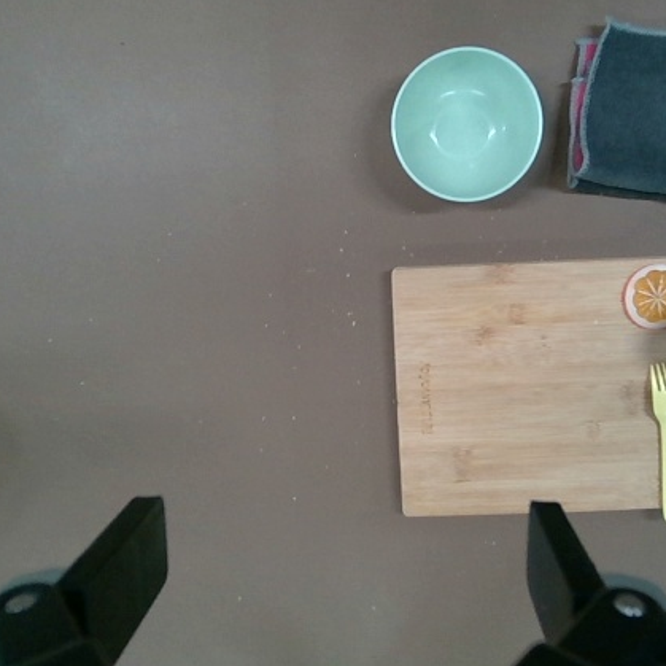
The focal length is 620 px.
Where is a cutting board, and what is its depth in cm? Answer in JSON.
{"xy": [517, 387], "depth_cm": 56.1}
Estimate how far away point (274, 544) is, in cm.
61.0
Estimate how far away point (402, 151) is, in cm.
50.1
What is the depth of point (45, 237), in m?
0.567
